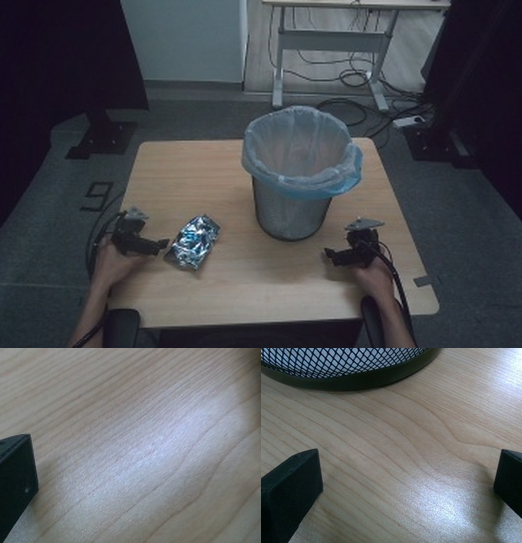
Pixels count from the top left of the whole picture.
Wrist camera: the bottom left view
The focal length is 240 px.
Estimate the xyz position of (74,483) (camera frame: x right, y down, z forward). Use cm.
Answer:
(-2.4, 1.7, 10.5)

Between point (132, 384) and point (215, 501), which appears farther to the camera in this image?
point (132, 384)

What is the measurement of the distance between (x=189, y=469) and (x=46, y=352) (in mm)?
98

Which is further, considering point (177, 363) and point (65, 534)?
point (177, 363)

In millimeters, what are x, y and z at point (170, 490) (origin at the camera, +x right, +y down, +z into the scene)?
(18, 20, 104)

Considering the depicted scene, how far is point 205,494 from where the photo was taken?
0.104 metres

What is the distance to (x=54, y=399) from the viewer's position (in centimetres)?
12.0

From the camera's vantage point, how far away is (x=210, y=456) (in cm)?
11.0

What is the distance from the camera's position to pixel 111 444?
0.112m

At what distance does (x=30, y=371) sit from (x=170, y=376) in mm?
74

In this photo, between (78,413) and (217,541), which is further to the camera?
(78,413)

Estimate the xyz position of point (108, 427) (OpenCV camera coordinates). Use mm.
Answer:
(-10, -8, 115)

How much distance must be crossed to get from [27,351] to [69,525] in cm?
9.5

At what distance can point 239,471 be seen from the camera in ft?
0.353

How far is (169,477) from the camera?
0.106 meters

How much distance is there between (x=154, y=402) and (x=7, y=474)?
0.248 feet

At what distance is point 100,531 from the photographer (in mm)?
98

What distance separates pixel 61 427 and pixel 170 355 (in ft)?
0.234

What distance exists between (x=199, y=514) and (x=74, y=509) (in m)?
0.053

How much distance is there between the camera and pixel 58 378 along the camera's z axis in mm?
125

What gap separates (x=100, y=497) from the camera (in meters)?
0.103
